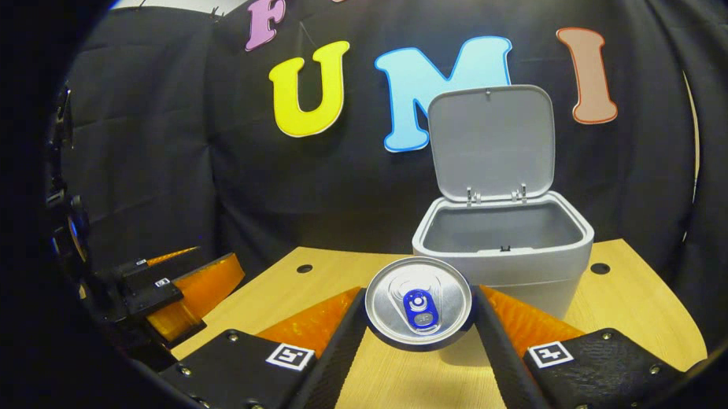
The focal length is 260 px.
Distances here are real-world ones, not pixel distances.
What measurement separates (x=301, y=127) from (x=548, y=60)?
27.29 inches

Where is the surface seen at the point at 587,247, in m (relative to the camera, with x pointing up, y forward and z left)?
(-0.054, 0.162, -0.205)

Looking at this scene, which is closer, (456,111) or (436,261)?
(436,261)

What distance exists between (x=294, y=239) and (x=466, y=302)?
2.674 feet

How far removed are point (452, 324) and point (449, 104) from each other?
326 mm

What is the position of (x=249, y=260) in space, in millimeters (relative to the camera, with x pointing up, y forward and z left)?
(-261, 922, 477)

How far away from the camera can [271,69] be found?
685mm

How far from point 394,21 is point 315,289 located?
32.48 inches

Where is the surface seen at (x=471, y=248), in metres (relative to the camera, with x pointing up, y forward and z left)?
(-0.093, 0.414, -0.188)

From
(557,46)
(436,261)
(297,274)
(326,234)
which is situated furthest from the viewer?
(326,234)

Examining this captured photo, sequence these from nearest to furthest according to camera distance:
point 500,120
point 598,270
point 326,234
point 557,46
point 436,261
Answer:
1. point 436,261
2. point 500,120
3. point 557,46
4. point 598,270
5. point 326,234

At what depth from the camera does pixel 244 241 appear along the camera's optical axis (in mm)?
906

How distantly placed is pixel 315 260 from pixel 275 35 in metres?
0.879

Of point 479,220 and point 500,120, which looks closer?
point 500,120

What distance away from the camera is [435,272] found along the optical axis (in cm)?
13.1

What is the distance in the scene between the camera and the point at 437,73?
0.484 metres

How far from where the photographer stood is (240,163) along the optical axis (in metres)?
0.829

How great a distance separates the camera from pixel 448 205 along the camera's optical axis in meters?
0.386

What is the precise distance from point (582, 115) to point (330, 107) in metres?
0.657

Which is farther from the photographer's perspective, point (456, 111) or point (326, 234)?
point (326, 234)

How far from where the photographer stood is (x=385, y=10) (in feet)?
1.615

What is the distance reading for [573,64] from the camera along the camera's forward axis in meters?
0.336

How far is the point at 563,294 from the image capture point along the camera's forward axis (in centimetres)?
18.8
